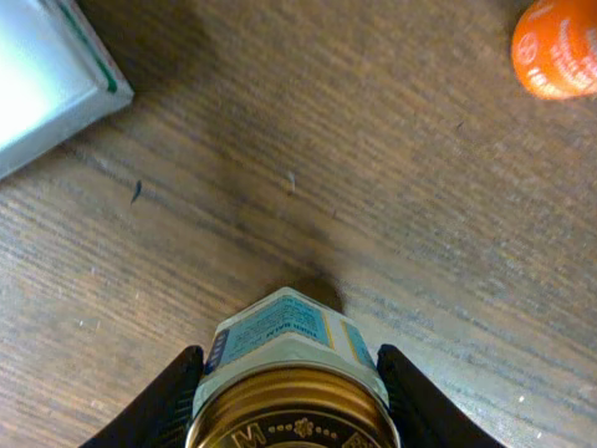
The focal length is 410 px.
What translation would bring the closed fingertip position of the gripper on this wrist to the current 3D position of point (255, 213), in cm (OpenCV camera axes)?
(-1.0, -3.7, 1.7)

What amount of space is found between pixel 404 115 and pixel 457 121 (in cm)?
1.5

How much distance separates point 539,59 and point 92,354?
143 mm

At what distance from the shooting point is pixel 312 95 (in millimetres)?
108

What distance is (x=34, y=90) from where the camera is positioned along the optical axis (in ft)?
0.253

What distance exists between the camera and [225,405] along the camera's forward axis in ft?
0.224

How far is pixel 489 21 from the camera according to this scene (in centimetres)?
11.0

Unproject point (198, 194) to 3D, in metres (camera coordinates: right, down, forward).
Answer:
(-0.027, -0.008, 0.109)

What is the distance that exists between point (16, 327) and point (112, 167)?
0.052 meters

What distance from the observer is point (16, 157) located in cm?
9.0

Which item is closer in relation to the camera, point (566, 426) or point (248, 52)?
point (248, 52)

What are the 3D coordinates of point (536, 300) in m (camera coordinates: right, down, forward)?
(0.074, 0.024, 0.125)

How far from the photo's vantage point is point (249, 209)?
111mm

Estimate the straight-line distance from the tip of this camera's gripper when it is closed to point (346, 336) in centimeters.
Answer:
1.5

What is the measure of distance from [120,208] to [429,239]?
87mm

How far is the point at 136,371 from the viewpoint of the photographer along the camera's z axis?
11.5 centimetres

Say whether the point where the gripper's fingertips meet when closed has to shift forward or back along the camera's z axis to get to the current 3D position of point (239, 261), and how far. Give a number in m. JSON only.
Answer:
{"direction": "forward", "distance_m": 0.018}

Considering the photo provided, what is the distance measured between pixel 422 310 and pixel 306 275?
3.7 centimetres

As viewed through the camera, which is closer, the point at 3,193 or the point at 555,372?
the point at 3,193

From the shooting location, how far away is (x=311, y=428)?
2.56 inches

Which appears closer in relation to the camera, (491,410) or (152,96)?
(152,96)

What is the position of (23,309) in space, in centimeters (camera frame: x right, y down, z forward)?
(-7.5, 2.3, 10.9)

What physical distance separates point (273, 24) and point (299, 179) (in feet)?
0.134

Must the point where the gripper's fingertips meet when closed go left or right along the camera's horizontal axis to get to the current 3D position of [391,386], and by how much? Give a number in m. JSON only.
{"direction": "right", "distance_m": 0.020}

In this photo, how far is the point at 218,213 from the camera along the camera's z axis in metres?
0.111
